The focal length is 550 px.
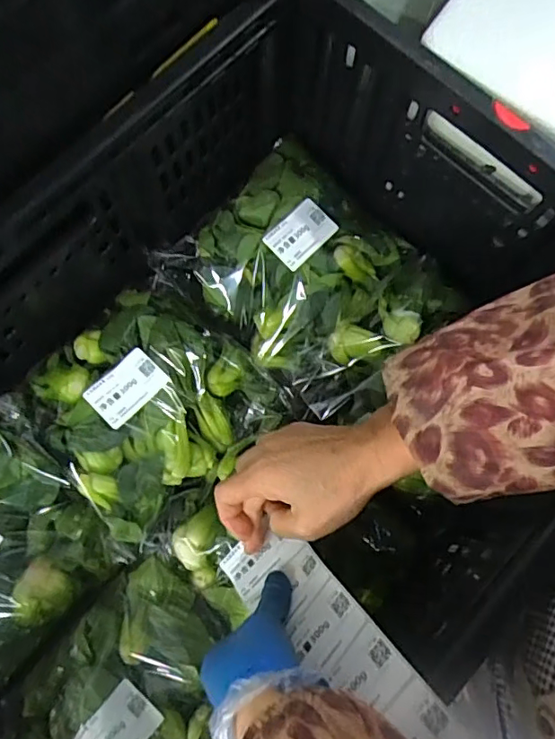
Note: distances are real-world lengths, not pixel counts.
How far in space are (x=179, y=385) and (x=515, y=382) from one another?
271 mm

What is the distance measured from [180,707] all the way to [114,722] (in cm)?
4.7

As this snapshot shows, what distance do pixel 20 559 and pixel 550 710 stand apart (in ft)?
1.185

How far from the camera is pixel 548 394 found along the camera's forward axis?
0.274 m

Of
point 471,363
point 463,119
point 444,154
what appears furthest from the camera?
point 444,154

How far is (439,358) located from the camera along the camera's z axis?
1.020 ft

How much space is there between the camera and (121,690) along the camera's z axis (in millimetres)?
392

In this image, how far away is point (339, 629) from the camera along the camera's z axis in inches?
13.06

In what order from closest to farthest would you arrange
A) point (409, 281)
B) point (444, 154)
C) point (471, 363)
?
point (471, 363)
point (444, 154)
point (409, 281)

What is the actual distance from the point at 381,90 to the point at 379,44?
0.135 feet

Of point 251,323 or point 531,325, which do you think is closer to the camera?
point 531,325

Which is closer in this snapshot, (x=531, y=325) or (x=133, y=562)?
(x=531, y=325)

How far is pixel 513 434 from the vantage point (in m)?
0.298

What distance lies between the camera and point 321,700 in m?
0.253

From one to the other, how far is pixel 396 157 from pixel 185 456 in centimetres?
31.4

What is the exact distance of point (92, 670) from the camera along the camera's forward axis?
0.403m

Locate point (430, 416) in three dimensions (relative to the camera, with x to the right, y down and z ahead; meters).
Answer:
(0.087, 0.027, 0.309)

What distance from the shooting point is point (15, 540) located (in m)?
0.412

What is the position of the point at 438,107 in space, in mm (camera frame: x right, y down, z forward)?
(117, -190, 395)

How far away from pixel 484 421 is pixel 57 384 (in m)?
0.323

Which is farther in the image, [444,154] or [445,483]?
[444,154]

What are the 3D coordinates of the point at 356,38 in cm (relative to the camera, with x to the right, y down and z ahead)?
(5.6, -23.8, 39.1)

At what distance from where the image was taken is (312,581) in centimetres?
36.6
